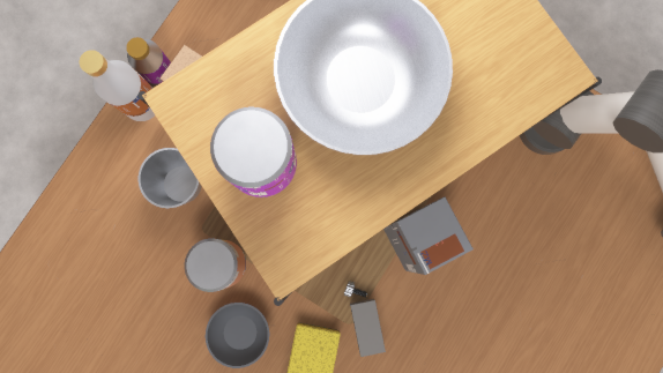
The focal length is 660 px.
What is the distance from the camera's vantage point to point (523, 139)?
1.046 m

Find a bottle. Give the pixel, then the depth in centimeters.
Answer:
(117, 84), 89.5 centimeters

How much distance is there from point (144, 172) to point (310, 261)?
38.6 centimetres

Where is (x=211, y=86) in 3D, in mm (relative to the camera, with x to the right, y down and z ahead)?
(-129, -109, 715)

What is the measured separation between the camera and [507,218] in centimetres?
104.9

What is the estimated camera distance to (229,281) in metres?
0.928

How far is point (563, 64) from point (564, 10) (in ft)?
4.056

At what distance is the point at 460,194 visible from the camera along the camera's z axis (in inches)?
41.44

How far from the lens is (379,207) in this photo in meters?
0.704

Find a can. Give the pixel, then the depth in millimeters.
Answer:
(254,151), 597 millimeters

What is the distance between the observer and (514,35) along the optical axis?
0.724m

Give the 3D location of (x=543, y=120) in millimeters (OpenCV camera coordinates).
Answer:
(303, -94, 944)

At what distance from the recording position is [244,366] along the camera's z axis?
0.987 metres

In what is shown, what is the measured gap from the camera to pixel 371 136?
2.268ft

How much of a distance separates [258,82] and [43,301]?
56.0 cm

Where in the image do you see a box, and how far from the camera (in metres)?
[427,238], 0.835 metres

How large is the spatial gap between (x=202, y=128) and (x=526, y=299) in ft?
1.961
